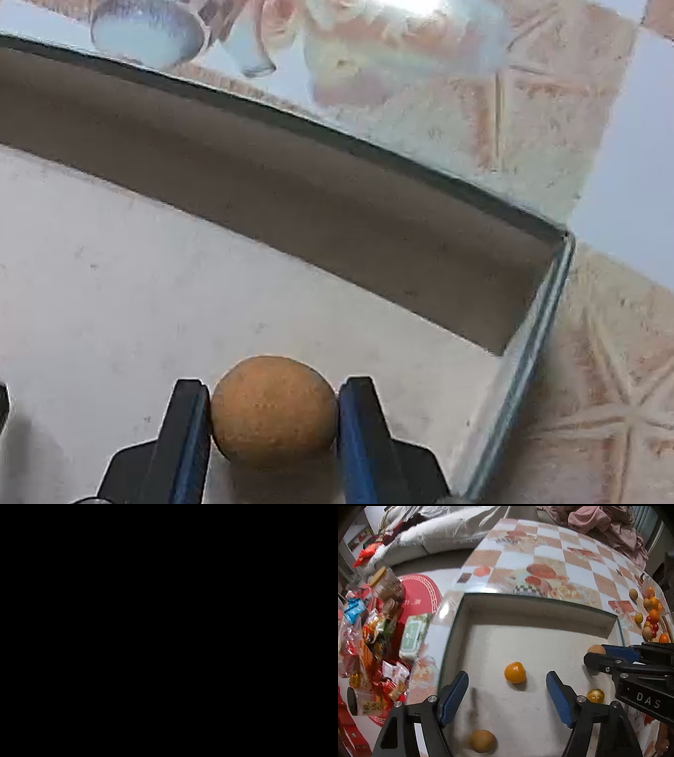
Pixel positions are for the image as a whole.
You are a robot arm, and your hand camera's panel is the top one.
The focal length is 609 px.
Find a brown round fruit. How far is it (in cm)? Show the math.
Position in the image: (273, 413)
Edges: (273, 355), (273, 471)
Apparent size = 471 - 355 = 116 px
Real size ~ 2.3 cm
Depth = focal length * real size / apparent size = 609 * 2.3 / 116 = 12.1 cm
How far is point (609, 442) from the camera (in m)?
0.12
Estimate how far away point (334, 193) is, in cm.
13.7
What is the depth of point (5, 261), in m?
0.16
